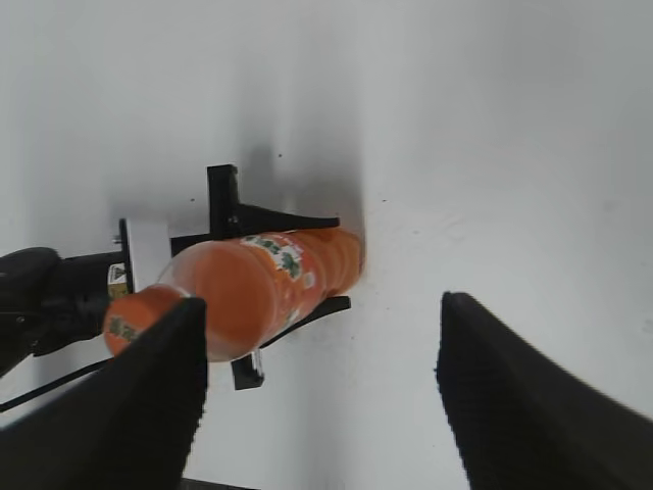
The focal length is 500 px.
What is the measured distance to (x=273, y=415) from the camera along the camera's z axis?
44.9cm

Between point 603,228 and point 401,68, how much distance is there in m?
0.184

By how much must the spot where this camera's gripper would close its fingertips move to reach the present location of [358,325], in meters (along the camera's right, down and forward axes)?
(0.026, 0.056, 0.293)

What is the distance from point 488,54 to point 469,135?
0.058 m

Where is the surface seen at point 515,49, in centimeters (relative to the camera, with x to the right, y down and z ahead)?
(13.2, -12.5, 35.6)

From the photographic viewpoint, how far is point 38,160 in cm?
52.5

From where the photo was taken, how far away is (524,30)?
0.353 metres

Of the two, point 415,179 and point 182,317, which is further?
point 415,179

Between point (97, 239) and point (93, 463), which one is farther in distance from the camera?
point (97, 239)

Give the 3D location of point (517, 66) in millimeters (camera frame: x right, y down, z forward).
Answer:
(133, -113, 356)

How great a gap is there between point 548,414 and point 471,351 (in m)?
0.026

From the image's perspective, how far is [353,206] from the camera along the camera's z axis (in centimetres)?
40.8

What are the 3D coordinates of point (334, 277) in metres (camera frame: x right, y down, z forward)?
(0.004, 0.035, 0.347)

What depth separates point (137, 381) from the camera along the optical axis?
0.269ft

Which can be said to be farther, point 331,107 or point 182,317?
point 331,107

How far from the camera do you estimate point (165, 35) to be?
1.501 ft

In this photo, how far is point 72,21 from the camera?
493mm

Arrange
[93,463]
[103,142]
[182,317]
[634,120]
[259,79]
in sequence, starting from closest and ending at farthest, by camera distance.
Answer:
[93,463] → [182,317] → [634,120] → [259,79] → [103,142]

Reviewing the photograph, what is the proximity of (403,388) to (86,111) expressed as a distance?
1.300ft

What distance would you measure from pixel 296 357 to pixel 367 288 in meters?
0.092

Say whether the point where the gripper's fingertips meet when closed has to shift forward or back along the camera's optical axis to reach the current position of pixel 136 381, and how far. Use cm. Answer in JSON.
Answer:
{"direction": "back", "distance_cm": 3.9}

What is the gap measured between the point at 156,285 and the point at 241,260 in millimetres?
45

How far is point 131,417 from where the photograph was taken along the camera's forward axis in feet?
0.253

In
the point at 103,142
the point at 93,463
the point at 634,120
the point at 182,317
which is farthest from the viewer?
the point at 103,142

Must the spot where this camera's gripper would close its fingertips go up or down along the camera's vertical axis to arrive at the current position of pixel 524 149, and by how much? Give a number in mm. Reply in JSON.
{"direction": "up", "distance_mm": 80}

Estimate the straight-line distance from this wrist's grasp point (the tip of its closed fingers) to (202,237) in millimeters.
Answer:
244

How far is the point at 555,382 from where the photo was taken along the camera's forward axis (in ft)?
0.264
